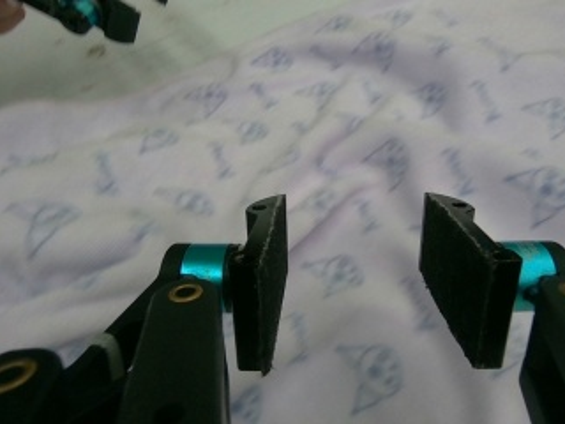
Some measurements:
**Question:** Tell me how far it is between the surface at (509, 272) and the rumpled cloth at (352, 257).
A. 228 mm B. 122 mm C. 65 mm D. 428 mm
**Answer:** B

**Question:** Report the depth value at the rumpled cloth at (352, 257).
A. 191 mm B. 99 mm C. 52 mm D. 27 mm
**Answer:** A

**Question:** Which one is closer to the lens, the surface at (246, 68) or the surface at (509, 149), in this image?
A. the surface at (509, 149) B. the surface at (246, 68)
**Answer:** A

